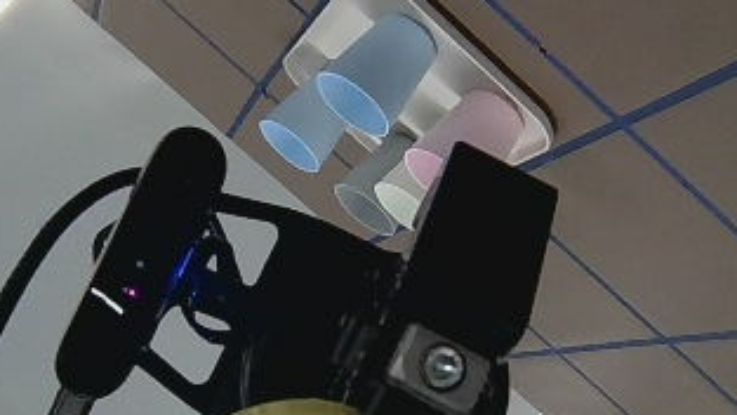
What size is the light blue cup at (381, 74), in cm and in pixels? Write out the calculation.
Physical size ≈ 10.2 cm
Edge pixels: (340, 116), (425, 31)
Size in the image = √((425 - 340)² + (116 - 31)²) = 120 px
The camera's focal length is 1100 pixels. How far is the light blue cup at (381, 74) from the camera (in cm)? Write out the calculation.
Depth = focal length × physical size / size in the image = 1100 × 10.2 / 120 = 93.5 cm
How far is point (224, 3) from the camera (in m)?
1.153
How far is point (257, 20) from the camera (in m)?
1.132
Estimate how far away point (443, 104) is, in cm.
100.6
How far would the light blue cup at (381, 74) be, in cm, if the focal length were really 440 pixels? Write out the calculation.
Depth = focal length × physical size / size in the image = 440 × 10.2 / 120 = 37.4 cm
